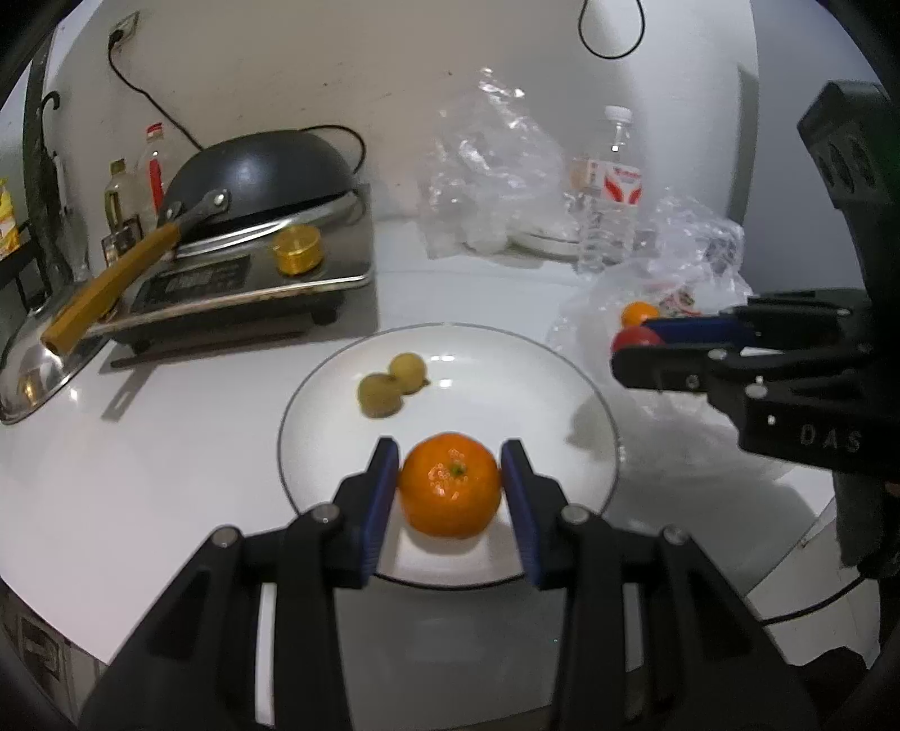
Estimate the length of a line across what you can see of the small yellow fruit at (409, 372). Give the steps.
Physical size ~ 2.6 cm
Edges: (398, 355), (421, 388)
Size in the image = sqrt((421 - 398)**2 + (388 - 355)**2) = 40 px
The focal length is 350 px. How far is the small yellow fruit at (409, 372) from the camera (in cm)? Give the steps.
Distance from the camera = focal length * physical size / size in the image = 350 * 2.6 / 40 = 22.8 cm
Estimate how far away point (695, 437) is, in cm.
19.7
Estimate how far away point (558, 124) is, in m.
0.550
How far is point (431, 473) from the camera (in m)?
0.109
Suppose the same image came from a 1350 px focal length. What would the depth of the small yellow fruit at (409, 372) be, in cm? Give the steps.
Distance from the camera = focal length * physical size / size in the image = 1350 * 2.6 / 40 = 87.8 cm
